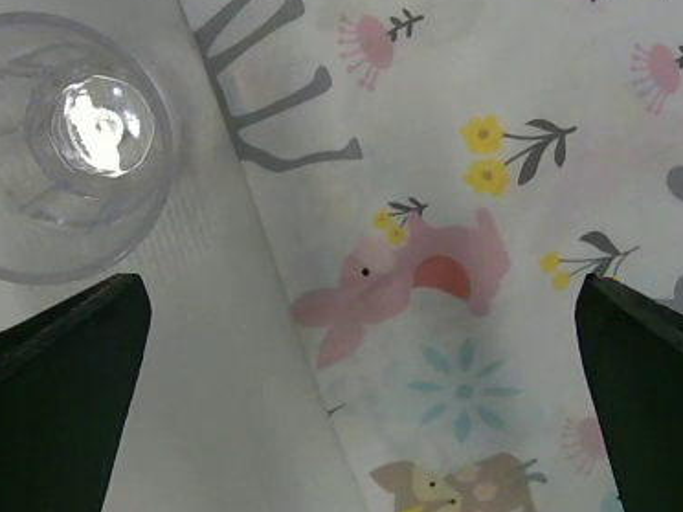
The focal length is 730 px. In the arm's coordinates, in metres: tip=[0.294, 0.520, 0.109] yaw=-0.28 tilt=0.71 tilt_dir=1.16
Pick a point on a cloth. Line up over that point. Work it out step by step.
Cloth: pixel (630, 44)
Going straight down, the gripper lands at: (330, 207)
Offset right in the picture ≈ 0.102 m
Offset up in the picture ≈ 0.054 m
Picture right, in the arm's axes = (cos(yaw), sin(yaw)) = (cos(-0.28), sin(-0.28)) = (0.961, -0.276)
Picture up, in the arm's axes = (-sin(yaw), cos(yaw)) = (0.276, 0.961)
Move = offset right × picture right + offset up × picture up = 0.102 × (0.961, -0.276) + 0.054 × (0.276, 0.961) = (0.113, 0.024) m
New position = tip + move = (0.294, 0.520) + (0.113, 0.024) = (0.407, 0.544) m
Distance to move = √(0.113² + 0.024²) = 0.116 m
Lined up to begin with (within 0.02 m)? 0.116 ≥ 0.02, so no
